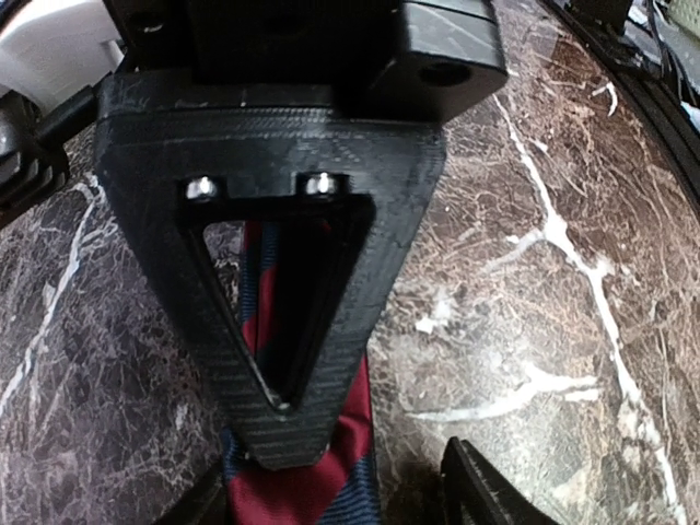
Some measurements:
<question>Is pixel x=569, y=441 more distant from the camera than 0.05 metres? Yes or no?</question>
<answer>Yes.</answer>
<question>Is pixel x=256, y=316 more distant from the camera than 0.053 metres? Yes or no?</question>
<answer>Yes.</answer>
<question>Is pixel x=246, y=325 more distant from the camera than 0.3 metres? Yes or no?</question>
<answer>No.</answer>
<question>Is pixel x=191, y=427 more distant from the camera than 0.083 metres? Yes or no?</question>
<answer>Yes.</answer>
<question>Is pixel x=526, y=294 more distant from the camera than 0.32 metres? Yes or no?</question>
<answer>No.</answer>
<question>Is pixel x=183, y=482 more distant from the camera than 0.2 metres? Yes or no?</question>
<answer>No.</answer>
